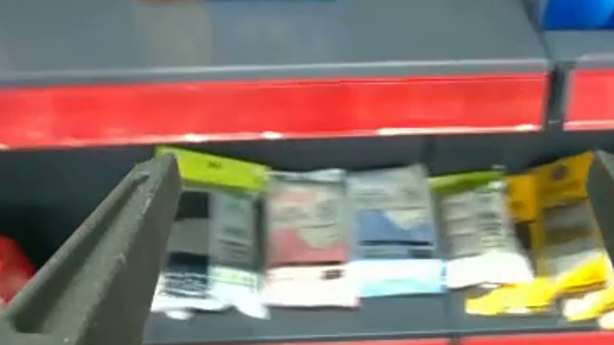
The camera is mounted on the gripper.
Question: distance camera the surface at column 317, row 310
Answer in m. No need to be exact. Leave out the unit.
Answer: 0.74

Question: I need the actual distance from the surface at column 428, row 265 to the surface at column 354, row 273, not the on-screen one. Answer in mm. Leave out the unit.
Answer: 104

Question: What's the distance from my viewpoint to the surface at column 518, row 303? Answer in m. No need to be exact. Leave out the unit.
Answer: 0.74

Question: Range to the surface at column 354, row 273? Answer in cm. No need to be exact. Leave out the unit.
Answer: 74

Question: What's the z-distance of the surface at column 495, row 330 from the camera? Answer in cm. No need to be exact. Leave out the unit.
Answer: 73

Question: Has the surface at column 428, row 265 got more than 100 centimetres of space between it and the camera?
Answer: No

